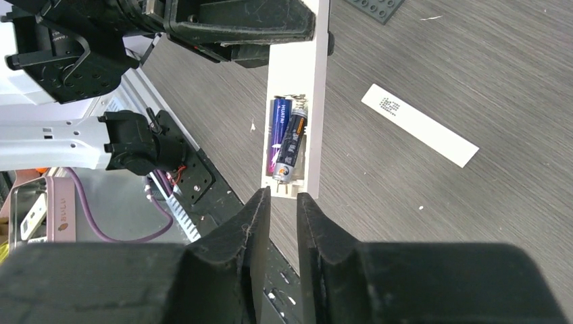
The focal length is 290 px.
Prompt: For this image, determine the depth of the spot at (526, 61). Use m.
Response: 0.320

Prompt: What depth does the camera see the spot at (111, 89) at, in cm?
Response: 28.1

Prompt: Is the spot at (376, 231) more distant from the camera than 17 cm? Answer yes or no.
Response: Yes.

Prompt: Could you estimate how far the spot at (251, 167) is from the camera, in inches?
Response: 18.7

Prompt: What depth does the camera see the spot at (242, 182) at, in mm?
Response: 482

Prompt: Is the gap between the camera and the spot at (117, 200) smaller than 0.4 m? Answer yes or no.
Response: No.

